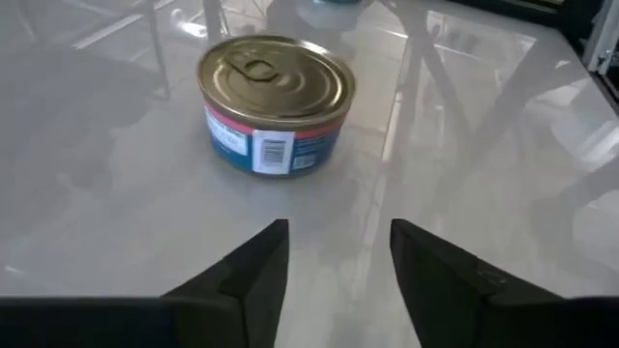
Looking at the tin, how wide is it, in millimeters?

73mm

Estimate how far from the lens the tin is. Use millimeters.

155mm

